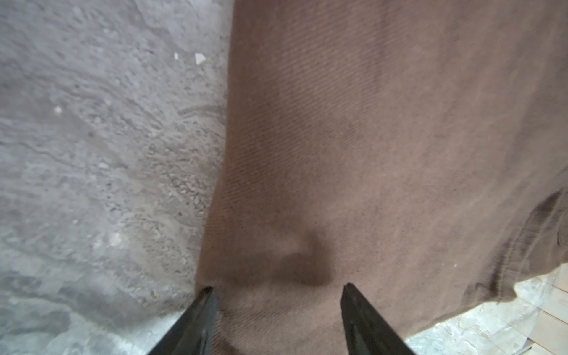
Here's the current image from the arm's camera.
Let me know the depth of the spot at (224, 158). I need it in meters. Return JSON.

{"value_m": 0.084}

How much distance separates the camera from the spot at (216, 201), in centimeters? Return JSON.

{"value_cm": 8.6}

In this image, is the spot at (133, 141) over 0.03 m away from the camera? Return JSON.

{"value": true}

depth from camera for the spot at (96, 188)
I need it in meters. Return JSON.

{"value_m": 0.070}

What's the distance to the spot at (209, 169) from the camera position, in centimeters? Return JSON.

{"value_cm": 8.3}

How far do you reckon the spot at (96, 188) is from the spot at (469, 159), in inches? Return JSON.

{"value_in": 6.9}

